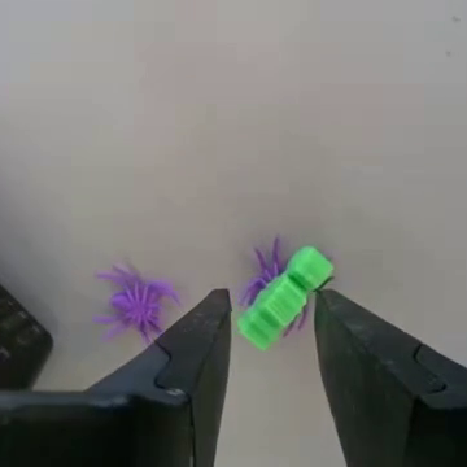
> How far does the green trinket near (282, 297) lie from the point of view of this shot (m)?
Approximately 0.129 metres
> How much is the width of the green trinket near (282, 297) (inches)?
Approximately 0.5 inches
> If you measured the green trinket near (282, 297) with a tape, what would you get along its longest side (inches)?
Approximately 1.4 inches
